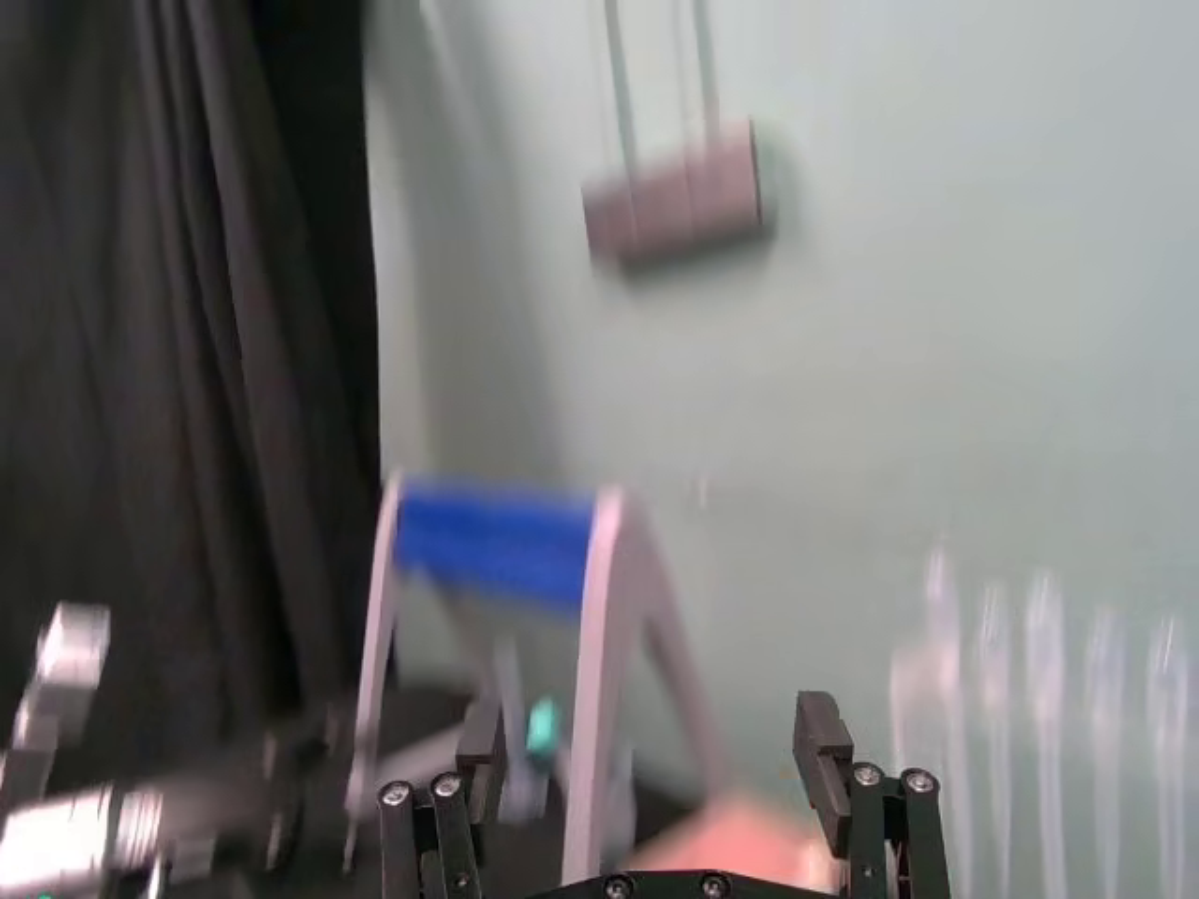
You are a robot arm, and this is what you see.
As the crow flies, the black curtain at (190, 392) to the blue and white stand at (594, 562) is 33 inches.
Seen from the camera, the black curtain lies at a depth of 41 inches.
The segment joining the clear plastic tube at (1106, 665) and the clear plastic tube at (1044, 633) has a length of 14 inches.
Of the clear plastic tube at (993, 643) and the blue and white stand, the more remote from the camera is the blue and white stand.
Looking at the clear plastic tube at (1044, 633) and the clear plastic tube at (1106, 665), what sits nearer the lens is the clear plastic tube at (1044, 633).
